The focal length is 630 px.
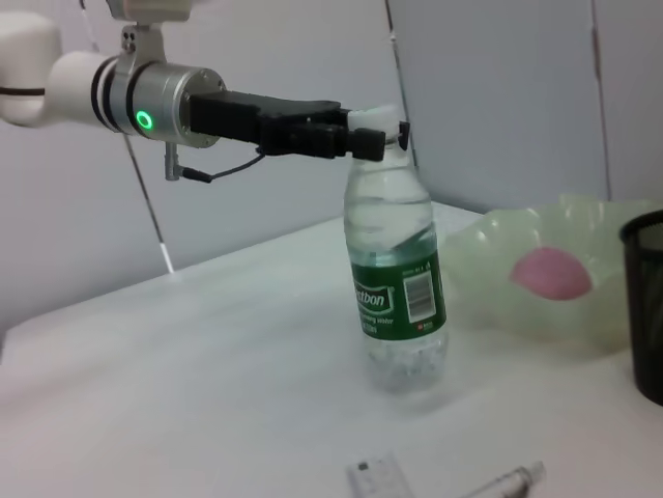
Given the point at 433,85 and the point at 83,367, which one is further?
the point at 433,85

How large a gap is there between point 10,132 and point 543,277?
2.092 feet

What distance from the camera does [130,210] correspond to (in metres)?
0.844

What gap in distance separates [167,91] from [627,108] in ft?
1.299

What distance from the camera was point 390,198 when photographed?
16.04 inches

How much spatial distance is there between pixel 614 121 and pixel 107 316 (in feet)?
1.939

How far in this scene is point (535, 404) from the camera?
416 mm

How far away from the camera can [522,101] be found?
69.2 cm

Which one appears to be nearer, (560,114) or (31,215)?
(560,114)

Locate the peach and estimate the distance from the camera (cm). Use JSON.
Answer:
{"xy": [554, 272], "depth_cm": 50.2}

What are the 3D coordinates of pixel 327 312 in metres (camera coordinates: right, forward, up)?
(-0.011, 0.629, -0.063)

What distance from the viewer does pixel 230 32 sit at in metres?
0.832

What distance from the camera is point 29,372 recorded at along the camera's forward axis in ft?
2.123

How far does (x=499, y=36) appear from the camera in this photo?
692 mm

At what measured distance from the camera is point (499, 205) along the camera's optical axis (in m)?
0.806

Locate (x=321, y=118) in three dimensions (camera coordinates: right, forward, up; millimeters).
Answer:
(-11, 404, 85)

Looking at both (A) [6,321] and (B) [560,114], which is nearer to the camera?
(B) [560,114]

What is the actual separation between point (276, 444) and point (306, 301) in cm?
24.8
